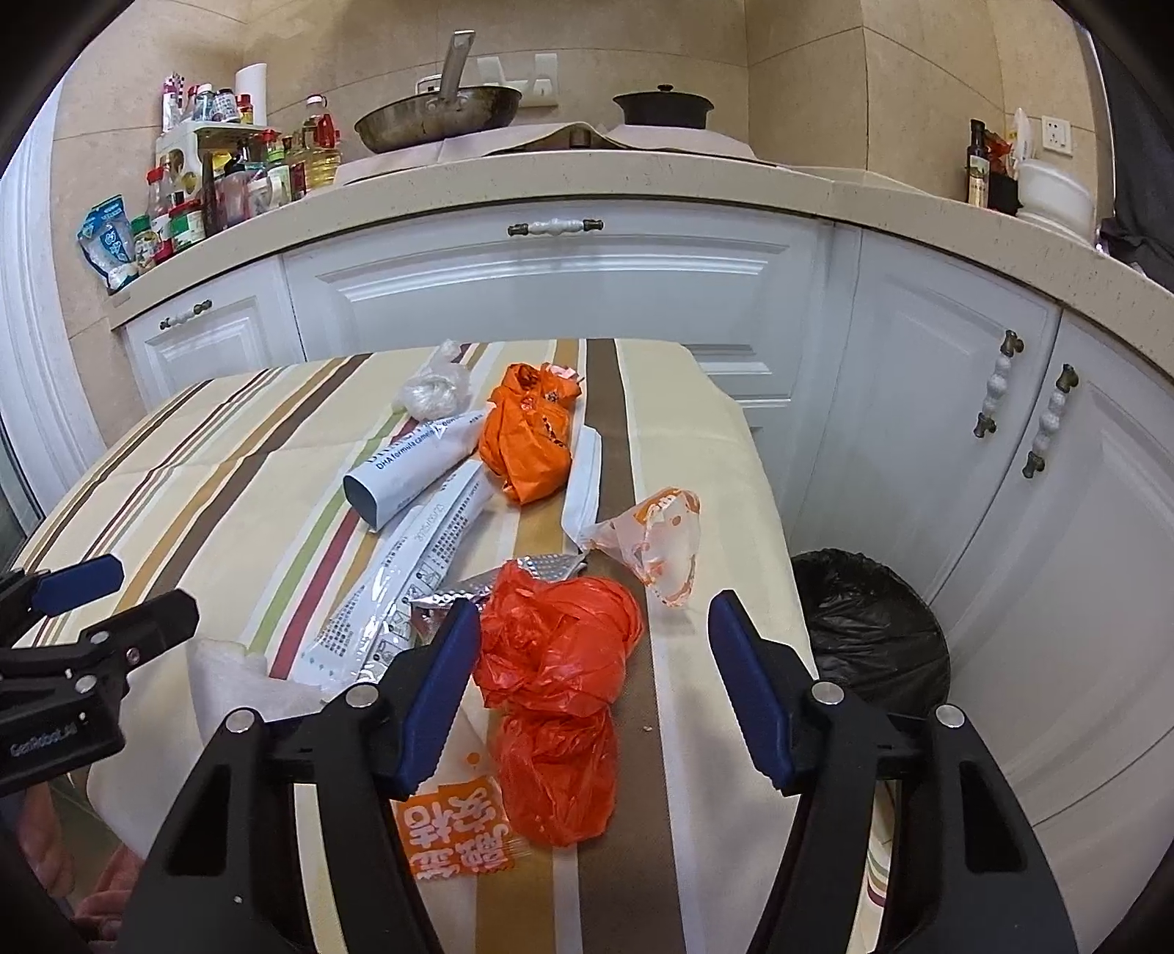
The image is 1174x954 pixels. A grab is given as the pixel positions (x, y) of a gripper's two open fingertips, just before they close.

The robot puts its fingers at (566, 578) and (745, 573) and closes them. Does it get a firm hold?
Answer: Yes

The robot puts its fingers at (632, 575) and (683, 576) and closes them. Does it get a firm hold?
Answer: No

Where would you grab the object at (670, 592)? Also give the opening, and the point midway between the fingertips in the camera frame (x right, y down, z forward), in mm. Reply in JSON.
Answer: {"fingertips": [[583, 561], [722, 575]], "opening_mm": 55, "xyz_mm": [23, 30, 174]}

